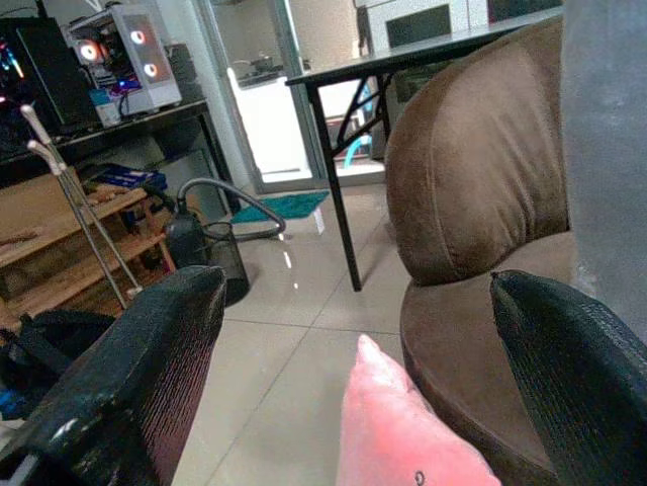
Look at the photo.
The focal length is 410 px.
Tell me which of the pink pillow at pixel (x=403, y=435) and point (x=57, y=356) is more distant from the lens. Point (x=57, y=356).
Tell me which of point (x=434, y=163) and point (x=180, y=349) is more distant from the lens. Point (x=434, y=163).
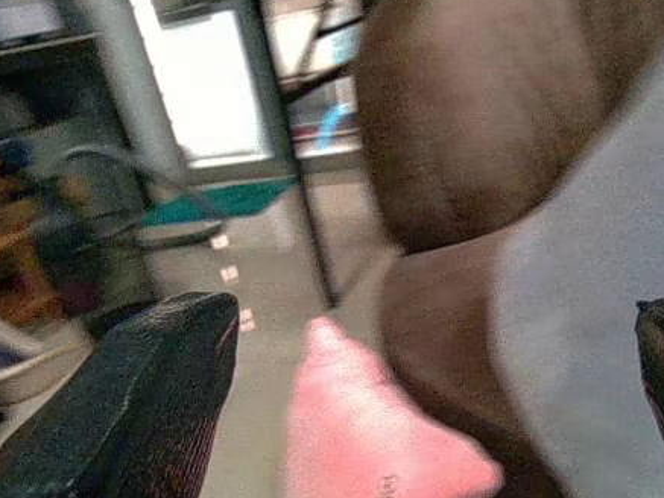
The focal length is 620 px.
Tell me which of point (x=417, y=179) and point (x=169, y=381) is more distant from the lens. Point (x=417, y=179).
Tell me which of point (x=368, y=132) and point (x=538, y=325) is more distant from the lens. Point (x=368, y=132).
